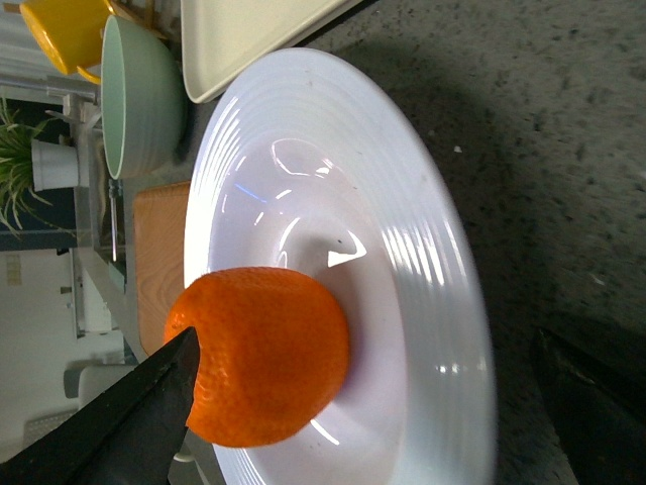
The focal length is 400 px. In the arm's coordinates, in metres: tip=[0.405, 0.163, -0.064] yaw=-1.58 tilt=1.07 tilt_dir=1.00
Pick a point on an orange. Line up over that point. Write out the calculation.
Orange: pixel (270, 325)
Going straight down, the gripper lands at: (395, 331)
Gap right in the image: about -0.047 m
Gap up in the image: about -0.006 m
Image right, in the arm's axes = (cos(yaw), sin(yaw)) = (cos(-1.58), sin(-1.58)) = (-0.009, -1.000)
Image up, in the arm's axes = (-sin(yaw), cos(yaw)) = (1.000, -0.009)
Move = gap right * image right + gap up * image up = -0.047 * (-0.009, -1.000) + (-0.006) * (1.000, -0.009) = (-0.006, 0.047) m
Target = tip + move = (0.405, 0.163) + (-0.006, 0.047) = (0.399, 0.210) m
Distance to move = sqrt((-0.006)^2 + 0.047^2) = 0.047 m
Lined up before the move (within 0.02 m)? 0.047 >= 0.02, so no
